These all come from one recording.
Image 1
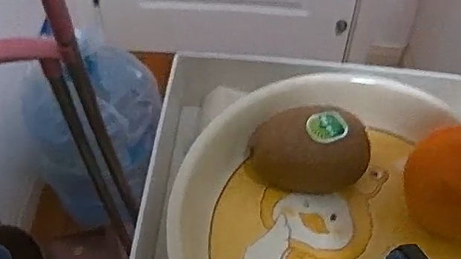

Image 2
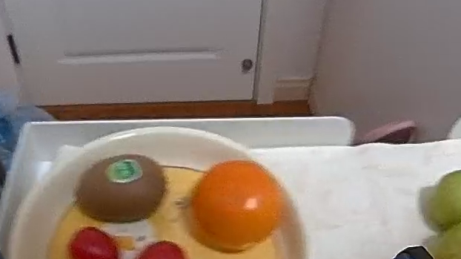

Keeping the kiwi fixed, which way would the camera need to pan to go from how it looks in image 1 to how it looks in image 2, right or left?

right

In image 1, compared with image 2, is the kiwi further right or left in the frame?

right

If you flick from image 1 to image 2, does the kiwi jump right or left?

left

